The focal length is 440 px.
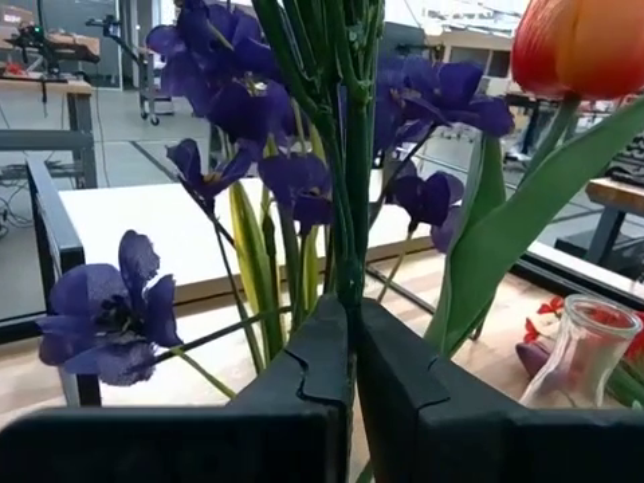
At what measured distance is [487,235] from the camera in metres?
0.123

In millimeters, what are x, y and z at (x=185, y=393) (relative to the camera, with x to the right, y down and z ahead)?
(-117, 131, 370)

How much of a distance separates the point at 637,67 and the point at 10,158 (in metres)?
3.330

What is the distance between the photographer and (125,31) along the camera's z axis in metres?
5.708

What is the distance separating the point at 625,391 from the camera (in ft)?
1.397

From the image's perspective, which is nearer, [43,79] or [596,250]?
[596,250]

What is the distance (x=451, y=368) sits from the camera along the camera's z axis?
0.230 feet

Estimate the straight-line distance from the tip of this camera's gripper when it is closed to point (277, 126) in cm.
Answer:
6.1

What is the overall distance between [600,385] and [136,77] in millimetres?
6736

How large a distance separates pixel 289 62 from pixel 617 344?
29.0cm

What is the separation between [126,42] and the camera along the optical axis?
576.3 cm

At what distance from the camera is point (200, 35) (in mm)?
130

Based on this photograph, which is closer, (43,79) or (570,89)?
(570,89)

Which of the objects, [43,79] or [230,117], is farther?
[43,79]

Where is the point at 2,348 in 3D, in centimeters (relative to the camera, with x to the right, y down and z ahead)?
(-29.8, 9.9, 39.4)

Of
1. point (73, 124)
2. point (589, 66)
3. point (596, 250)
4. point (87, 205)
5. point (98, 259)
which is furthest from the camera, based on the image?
point (73, 124)

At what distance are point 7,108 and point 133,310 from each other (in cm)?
335.9

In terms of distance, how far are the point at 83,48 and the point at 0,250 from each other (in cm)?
140.3

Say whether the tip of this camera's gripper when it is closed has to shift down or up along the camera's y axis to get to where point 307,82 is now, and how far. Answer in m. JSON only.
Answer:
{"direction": "up", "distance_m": 0.057}

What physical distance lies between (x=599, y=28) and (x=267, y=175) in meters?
0.090

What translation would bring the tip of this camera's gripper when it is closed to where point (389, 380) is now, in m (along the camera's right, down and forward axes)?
(0.003, 0.003, -0.039)

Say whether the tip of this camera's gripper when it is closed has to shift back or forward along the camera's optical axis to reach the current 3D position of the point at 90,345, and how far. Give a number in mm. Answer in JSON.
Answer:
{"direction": "back", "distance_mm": 19}

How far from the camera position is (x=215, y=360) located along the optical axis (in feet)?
1.362

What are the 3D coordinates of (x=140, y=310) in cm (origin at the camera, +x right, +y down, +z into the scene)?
(-4.1, 1.5, 9.6)

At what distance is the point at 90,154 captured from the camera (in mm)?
2741

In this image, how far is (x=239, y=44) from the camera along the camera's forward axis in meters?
0.130

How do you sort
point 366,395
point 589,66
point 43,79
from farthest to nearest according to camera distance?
point 43,79
point 589,66
point 366,395
